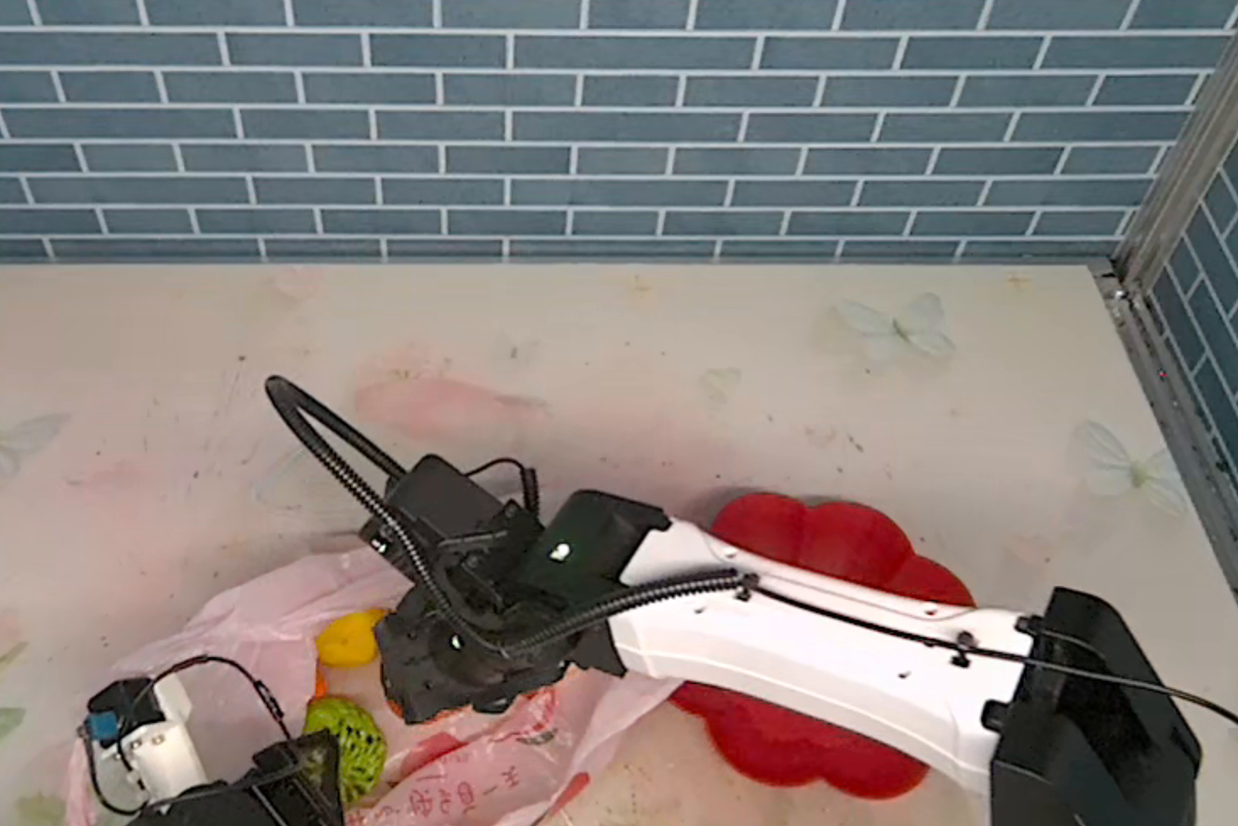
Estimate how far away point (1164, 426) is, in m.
1.154
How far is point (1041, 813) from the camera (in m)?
0.464
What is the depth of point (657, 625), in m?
0.566
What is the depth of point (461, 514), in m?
0.653
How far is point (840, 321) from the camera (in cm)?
120.2
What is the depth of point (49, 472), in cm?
108.5
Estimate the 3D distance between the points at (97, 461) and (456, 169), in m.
0.426
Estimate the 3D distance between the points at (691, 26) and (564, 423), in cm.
36.4
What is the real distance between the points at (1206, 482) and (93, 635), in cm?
98.1
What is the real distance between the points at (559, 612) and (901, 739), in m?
0.159
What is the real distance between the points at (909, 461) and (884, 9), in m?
0.390
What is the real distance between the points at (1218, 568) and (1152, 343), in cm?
29.3
